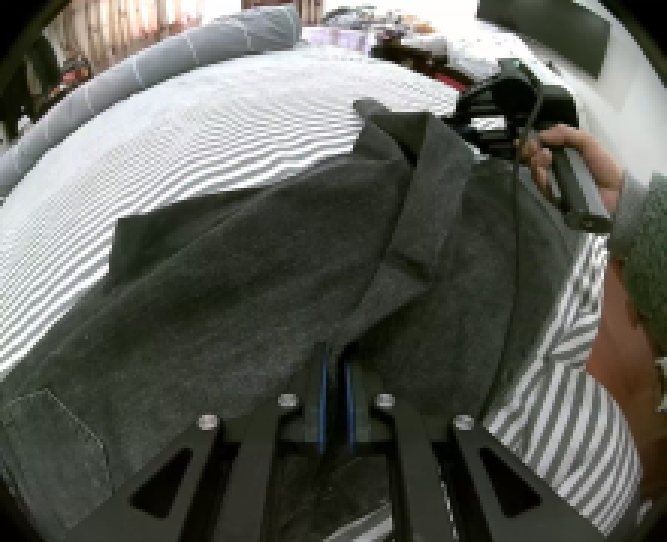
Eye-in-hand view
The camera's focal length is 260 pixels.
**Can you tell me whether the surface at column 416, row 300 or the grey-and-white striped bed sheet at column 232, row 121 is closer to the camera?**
surface at column 416, row 300

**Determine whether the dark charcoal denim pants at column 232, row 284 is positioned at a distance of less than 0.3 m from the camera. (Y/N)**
Y

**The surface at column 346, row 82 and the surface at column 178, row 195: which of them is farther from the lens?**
surface at column 346, row 82

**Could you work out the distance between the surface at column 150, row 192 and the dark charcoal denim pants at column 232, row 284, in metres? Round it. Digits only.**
0.15

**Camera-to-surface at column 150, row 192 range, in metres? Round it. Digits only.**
0.19

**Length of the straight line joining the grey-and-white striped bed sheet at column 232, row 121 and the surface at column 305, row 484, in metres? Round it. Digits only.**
0.36

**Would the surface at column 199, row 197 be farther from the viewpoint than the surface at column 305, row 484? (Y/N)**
Y

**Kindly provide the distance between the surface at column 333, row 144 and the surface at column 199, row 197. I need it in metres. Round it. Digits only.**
0.14

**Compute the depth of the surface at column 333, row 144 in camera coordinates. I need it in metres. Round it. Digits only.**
0.24

